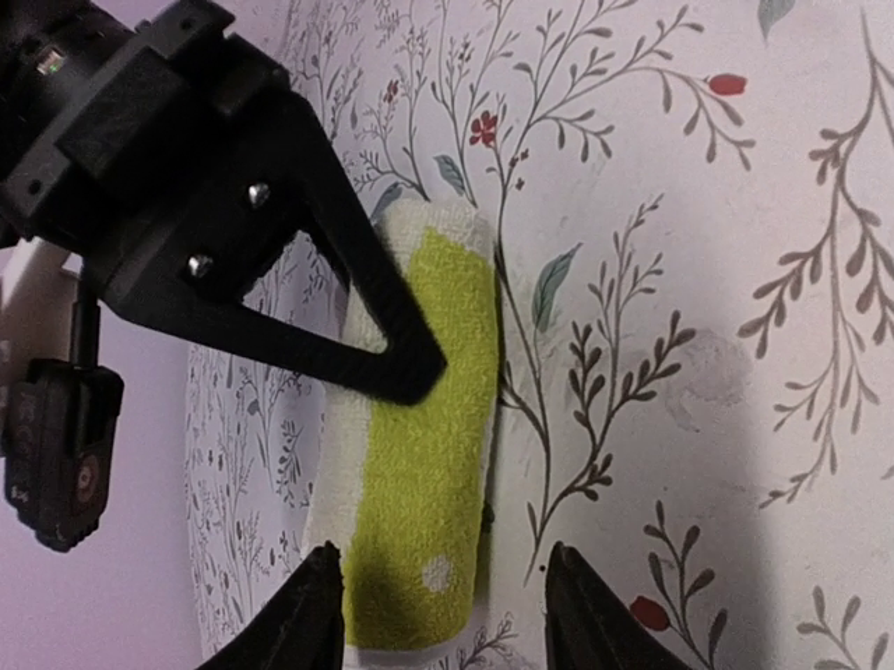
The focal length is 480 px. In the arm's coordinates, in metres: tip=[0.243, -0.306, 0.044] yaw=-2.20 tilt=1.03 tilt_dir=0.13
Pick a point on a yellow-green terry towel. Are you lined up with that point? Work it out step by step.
Yellow-green terry towel: at (398, 487)
Spot straight below the gripper: (556, 539)
Error right in the image: about -0.017 m
Error up in the image: about 0.017 m
Image right, in the arm's axes = (cos(yaw), sin(yaw)) = (cos(-2.20), sin(-2.20)) = (-0.589, -0.808)
Image up, in the arm's axes = (-sin(yaw), cos(yaw)) = (0.808, -0.589)
Move = error right * image right + error up * image up = -0.017 * (-0.589, -0.808) + 0.017 * (0.808, -0.589) = (0.024, 0.004) m
Goal = tip + move = (0.243, -0.306) + (0.024, 0.004) = (0.267, -0.302) m
Distance to move = sqrt(0.024^2 + 0.004^2) = 0.024 m
Lined up (within 0.02 m)? 0.024 >= 0.02, so no
